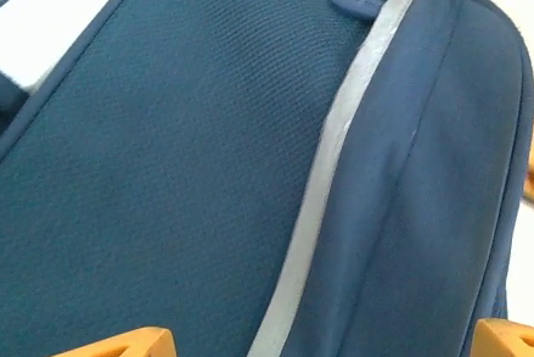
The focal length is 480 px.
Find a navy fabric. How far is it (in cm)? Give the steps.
Pixel: (142, 197)
Opposite edges: (16, 120), (291, 231)
Span in pixels = √((291 - 16)² + (231 - 120)²) = 297 px
Physical span ≈ 9.3 cm
Depth = focal length · physical span / span in pixels = 480 · 9.3 / 297 = 15.0 cm
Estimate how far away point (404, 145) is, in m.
0.150
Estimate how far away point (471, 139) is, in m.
0.150
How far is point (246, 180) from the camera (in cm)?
15.2
